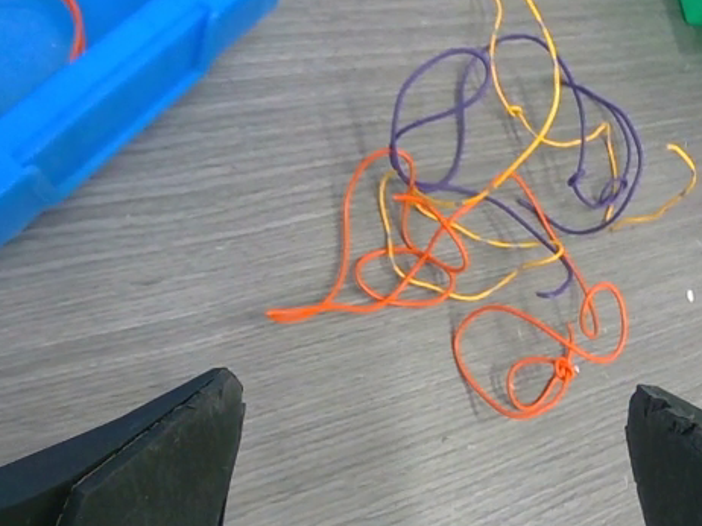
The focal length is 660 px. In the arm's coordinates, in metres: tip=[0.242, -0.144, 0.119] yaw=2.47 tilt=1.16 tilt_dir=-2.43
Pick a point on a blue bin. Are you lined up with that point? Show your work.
Blue bin: at (105, 117)
Spot straight below the gripper: (326, 433)
Error right in the image ≈ -0.082 m
Error up in the image ≈ 0.088 m
Image right, in the arm's axes = (cos(yaw), sin(yaw)) = (cos(2.47), sin(2.47)) = (-0.783, 0.622)
Image up, in the arm's axes = (-sin(yaw), cos(yaw)) = (-0.622, -0.783)
Move = error right × image right + error up × image up = -0.082 × (-0.783, 0.622) + 0.088 × (-0.622, -0.783) = (0.009, -0.120) m
Target = tip + move = (0.242, -0.144) + (0.009, -0.120) = (0.251, -0.264) m
Distance to move = √(0.009² + (-0.120)²) = 0.120 m
Lined up (within 0.02 m)? 0.120 ≥ 0.02, so no
